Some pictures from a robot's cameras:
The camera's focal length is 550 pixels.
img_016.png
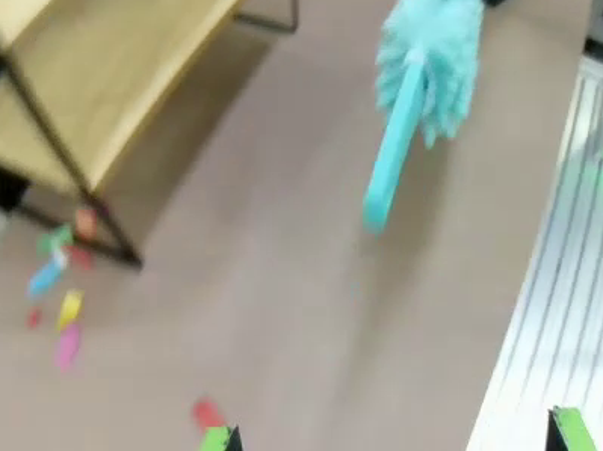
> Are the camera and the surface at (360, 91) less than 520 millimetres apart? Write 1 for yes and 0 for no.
0
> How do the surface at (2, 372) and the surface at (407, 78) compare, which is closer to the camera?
The surface at (407, 78).
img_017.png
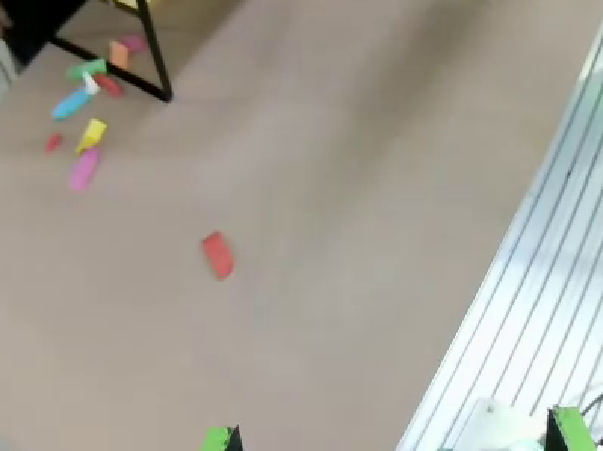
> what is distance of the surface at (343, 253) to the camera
554 millimetres.
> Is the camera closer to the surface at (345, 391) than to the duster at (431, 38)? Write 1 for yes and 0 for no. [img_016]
0
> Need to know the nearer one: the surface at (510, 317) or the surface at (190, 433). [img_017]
The surface at (190, 433).
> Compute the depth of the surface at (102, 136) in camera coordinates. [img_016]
482 millimetres.
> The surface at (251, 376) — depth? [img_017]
513 millimetres.
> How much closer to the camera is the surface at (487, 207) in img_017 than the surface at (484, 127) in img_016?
99 millimetres.
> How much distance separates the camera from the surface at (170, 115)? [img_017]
599 millimetres.
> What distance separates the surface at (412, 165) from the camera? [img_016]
649 millimetres.
